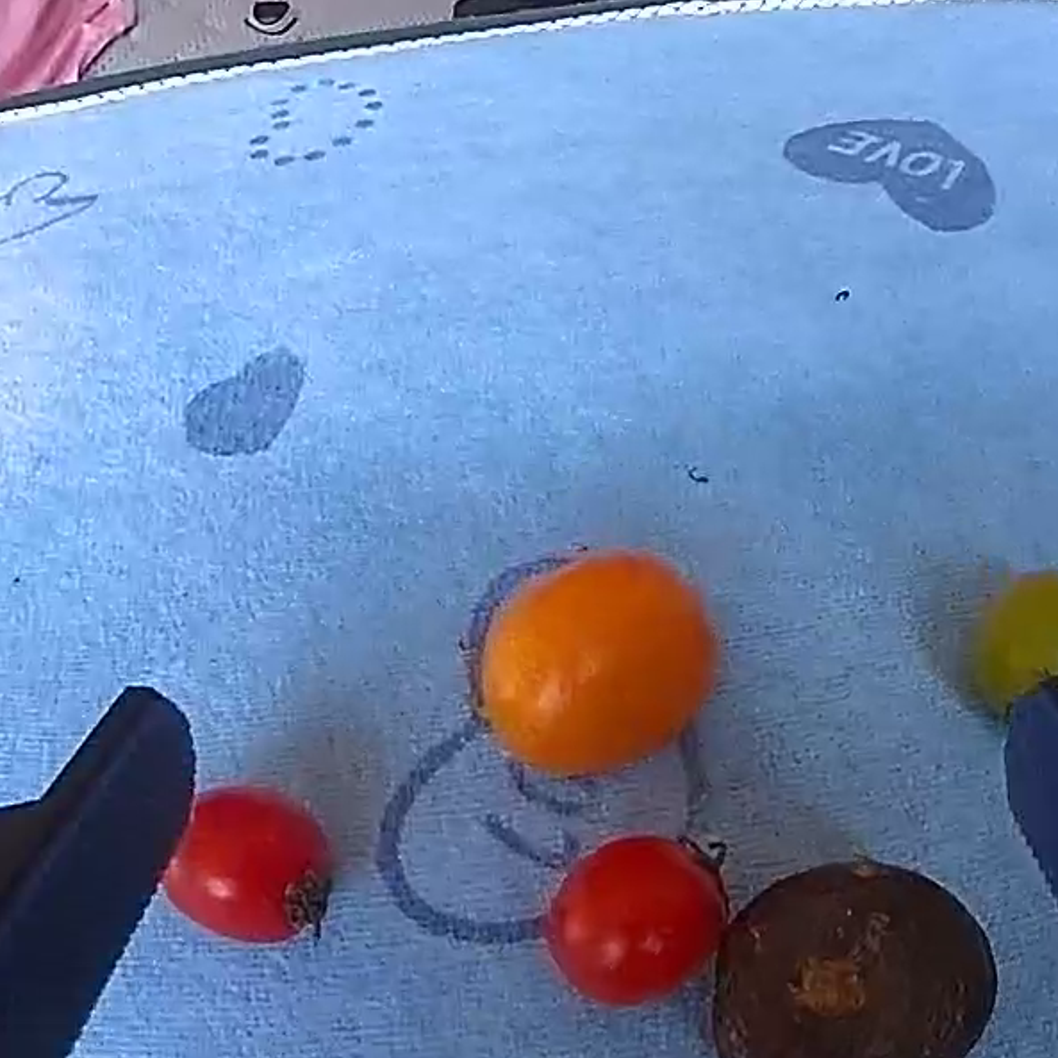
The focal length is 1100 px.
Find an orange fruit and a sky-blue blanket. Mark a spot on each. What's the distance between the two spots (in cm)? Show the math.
Orange fruit: pixel (595, 657), depth: about 17.5 cm
Sky-blue blanket: pixel (209, 391), depth: about 27.1 cm
Gap across the image: about 10.8 cm
Depth gap = 27.1 - 17.5 = 9.6 cm
Distance = sqrt(gap across the image^2 + depth gap^2) = sqrt(10.8^2 + 9.6^2) = 14.4 cm
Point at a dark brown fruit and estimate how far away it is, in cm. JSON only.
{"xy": [853, 987], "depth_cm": 13.5}
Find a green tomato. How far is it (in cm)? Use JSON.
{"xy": [1051, 625], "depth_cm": 18.2}
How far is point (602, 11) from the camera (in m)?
0.47
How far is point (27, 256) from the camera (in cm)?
32.1
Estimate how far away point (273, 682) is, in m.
0.20
